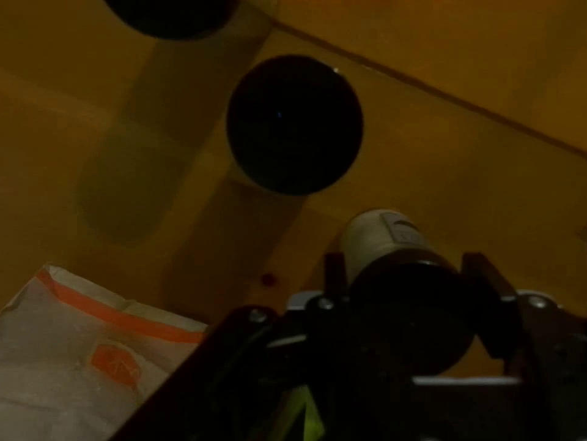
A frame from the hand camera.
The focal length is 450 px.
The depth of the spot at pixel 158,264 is 0.256 m.
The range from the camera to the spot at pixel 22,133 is 0.244 m.
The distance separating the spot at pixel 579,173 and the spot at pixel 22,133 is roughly 0.292 m.
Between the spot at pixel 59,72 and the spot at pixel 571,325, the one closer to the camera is the spot at pixel 571,325.
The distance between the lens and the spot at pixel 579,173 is 0.227 m.
